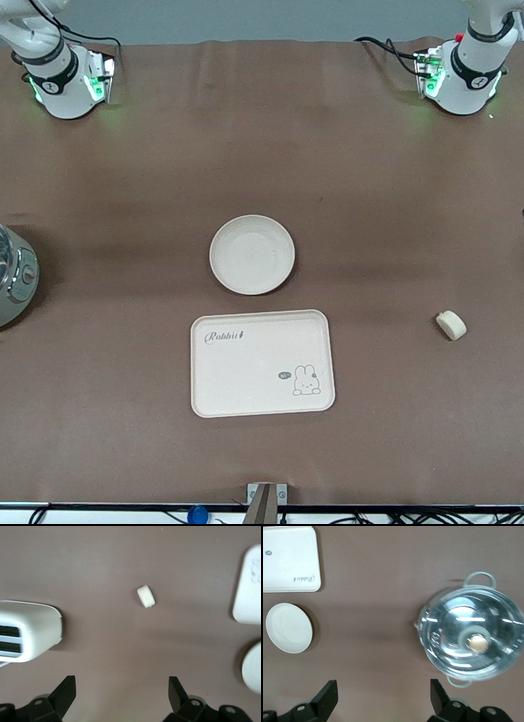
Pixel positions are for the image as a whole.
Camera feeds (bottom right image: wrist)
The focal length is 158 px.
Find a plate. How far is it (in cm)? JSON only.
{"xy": [289, 628], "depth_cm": 62.5}
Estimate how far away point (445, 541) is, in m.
0.468
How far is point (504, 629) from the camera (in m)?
0.416
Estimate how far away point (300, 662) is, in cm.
65.5
